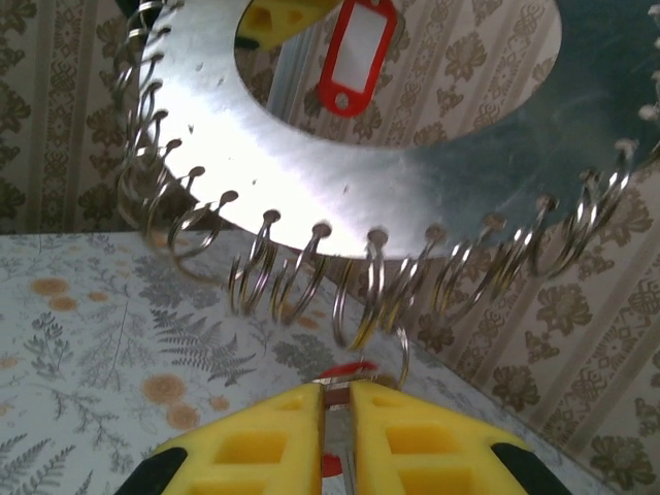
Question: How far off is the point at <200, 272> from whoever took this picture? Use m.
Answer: 0.633 m

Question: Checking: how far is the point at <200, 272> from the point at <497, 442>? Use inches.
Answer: 24.3 in

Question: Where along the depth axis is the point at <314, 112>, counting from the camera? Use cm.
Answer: 82.9 cm

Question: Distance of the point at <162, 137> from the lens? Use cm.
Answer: 9.9 cm

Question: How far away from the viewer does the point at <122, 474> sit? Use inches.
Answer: 12.3 in

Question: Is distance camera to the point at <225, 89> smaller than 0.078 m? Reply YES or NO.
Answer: NO

